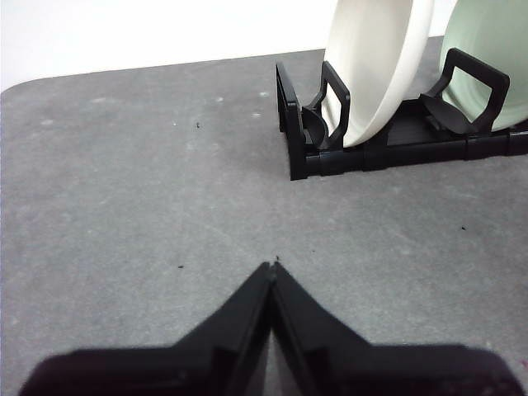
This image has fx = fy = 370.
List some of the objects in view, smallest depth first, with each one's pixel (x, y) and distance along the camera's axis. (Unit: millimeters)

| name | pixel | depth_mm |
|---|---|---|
| white plate | [376, 48] | 368 |
| light green plate | [495, 32] | 390 |

